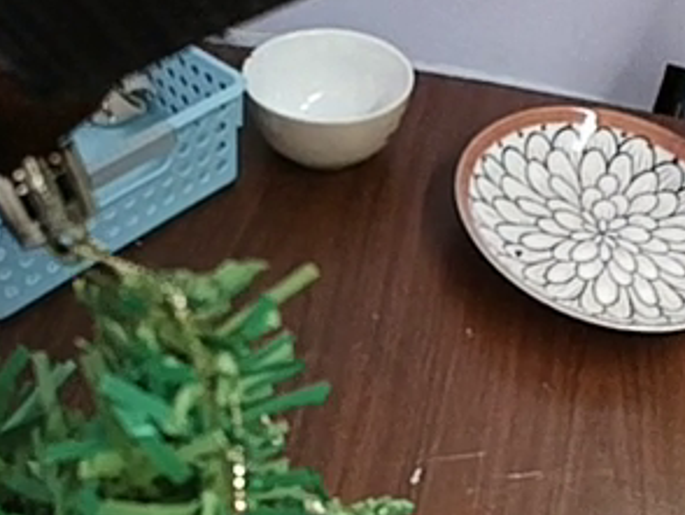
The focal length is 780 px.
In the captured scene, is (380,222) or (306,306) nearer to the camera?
(306,306)

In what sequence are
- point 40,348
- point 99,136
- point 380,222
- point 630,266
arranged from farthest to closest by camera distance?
point 99,136, point 380,222, point 630,266, point 40,348

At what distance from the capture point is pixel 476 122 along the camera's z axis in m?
0.594

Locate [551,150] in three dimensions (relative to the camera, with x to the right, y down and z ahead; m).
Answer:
(0.150, -0.076, 0.546)

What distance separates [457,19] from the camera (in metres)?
0.675

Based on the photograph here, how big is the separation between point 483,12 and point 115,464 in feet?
2.115

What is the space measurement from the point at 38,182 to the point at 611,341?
16.75 inches

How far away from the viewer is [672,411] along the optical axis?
16.35 inches

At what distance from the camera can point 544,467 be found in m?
0.390

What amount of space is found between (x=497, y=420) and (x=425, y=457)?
47 mm

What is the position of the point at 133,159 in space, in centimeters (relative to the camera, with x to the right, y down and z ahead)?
(-12.0, -5.7, 43.6)

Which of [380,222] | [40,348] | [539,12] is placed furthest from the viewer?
[539,12]

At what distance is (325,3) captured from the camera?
26.97 inches

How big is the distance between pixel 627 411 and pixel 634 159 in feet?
0.675

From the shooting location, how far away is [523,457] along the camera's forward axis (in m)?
0.395

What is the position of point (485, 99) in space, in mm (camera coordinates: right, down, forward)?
(117, -127, 619)

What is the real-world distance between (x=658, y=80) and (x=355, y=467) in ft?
1.591

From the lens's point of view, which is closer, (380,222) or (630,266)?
(630,266)

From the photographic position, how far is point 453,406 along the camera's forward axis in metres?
0.416

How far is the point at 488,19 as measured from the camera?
0.669 metres

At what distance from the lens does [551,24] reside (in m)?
0.660

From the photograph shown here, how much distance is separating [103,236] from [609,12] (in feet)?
1.532

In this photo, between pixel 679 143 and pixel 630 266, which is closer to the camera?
pixel 630 266
